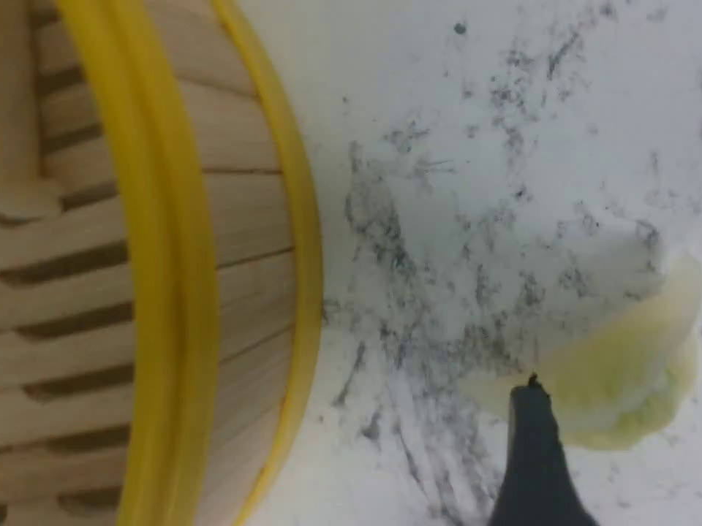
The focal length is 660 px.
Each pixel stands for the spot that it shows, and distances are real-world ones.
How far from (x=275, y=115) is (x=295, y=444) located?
3.49 inches

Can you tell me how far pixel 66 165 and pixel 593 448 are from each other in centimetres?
14.3

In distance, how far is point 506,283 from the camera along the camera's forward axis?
16.2 centimetres

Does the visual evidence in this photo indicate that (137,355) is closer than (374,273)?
Yes

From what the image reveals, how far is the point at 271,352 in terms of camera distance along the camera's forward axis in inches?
6.03

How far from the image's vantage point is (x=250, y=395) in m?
0.146

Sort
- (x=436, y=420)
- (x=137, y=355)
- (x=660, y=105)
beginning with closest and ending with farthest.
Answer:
1. (x=137, y=355)
2. (x=660, y=105)
3. (x=436, y=420)

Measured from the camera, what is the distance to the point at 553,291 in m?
0.158

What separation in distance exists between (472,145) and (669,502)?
9.8 cm

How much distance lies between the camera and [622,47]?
150mm

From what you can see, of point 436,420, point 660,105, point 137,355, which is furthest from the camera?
point 436,420

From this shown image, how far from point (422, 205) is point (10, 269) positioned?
0.103m

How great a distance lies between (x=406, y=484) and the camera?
0.573ft

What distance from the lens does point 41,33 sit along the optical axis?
15.9 centimetres

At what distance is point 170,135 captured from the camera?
121mm

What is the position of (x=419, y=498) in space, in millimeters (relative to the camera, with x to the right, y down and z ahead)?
(18, 62, 174)

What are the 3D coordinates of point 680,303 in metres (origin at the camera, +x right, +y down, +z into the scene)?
(0.076, 0.009, 0.148)

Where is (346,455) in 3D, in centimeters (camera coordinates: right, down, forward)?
(-0.1, 5.2, 18.0)

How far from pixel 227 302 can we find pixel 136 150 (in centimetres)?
3.3

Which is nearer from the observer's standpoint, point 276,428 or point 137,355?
point 137,355

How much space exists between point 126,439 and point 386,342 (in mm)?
68

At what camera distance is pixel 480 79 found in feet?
0.528

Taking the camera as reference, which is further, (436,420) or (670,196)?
(436,420)
